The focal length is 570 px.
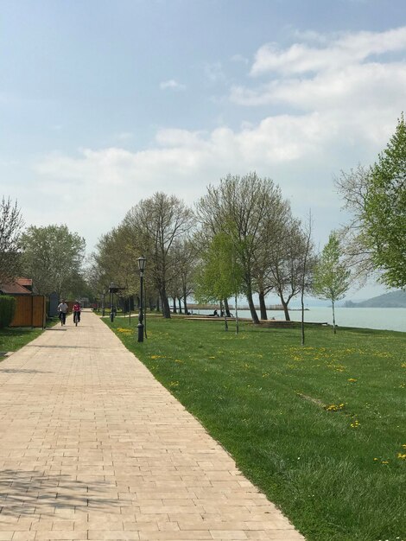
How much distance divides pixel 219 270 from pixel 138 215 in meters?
22.6

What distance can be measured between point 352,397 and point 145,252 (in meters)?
45.9

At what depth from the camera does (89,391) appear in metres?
11.5

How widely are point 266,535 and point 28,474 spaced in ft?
8.53

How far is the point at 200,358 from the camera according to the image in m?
17.9

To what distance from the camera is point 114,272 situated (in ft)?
220

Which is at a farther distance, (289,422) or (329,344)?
(329,344)

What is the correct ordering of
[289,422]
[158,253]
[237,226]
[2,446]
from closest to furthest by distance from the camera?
[2,446] < [289,422] < [237,226] < [158,253]

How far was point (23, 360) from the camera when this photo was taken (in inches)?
666

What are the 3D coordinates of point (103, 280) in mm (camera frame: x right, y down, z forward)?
(-13201, 1314, 75938)

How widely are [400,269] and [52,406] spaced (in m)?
14.9

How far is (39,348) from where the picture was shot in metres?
21.3

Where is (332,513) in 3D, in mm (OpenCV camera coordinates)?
(1055, 1986, 4688)

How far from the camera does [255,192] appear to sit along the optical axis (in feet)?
156

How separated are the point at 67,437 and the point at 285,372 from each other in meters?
8.14

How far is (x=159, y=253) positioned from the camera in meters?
56.4

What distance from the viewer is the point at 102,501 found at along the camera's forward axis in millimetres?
4891

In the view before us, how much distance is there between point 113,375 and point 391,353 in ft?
39.7

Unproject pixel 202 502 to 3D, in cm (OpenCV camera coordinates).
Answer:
(0, 200, 494)

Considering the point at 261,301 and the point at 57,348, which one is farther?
the point at 261,301

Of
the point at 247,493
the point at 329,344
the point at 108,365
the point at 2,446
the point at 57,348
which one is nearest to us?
the point at 247,493

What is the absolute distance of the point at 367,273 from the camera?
33844 mm

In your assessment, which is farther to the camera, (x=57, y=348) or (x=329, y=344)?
(x=329, y=344)
